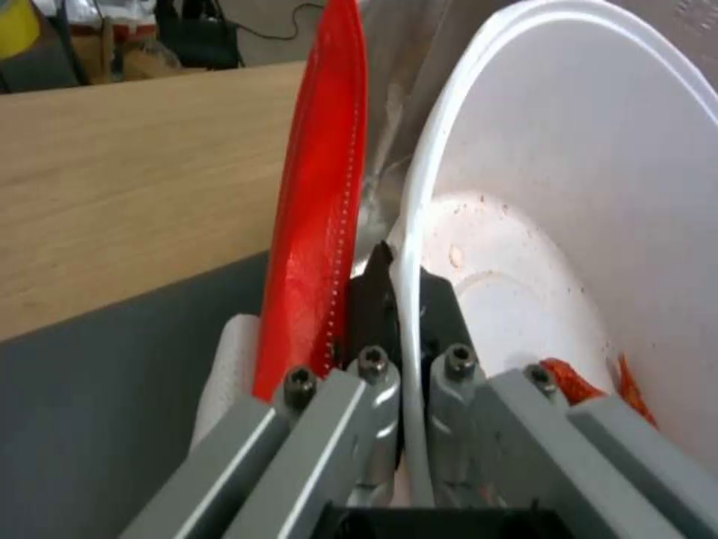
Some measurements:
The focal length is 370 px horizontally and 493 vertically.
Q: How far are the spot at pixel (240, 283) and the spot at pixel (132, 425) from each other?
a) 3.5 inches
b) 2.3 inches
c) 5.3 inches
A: c)
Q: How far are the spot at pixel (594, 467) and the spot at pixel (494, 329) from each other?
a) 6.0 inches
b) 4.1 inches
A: a)
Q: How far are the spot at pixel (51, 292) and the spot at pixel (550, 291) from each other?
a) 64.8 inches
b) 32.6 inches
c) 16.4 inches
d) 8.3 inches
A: c)
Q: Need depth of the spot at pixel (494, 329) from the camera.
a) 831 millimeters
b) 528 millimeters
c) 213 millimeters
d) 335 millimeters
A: c)
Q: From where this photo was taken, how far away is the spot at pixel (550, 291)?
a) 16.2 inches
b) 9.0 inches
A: b)
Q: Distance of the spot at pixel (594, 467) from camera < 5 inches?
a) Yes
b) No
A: a)
